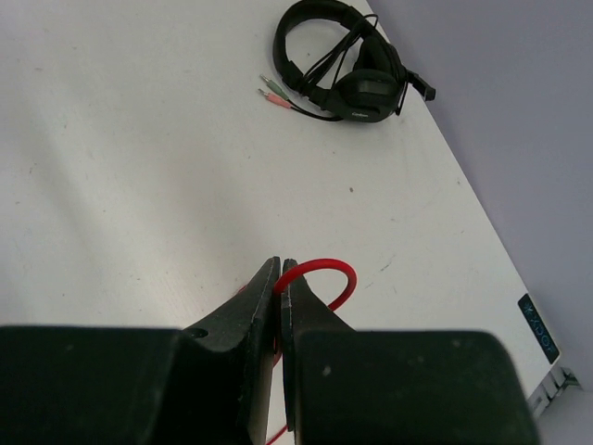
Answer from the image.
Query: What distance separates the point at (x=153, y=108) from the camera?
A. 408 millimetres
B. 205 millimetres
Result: A
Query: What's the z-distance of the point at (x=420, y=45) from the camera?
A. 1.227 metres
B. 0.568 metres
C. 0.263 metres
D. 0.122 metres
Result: B
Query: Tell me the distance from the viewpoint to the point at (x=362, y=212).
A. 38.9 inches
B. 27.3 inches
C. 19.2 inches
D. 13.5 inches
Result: C
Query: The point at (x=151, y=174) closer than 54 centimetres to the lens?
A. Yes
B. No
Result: A
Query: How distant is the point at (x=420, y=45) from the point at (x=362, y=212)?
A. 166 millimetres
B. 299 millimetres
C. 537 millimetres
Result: B
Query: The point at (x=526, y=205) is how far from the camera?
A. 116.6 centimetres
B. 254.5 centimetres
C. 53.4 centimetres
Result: C
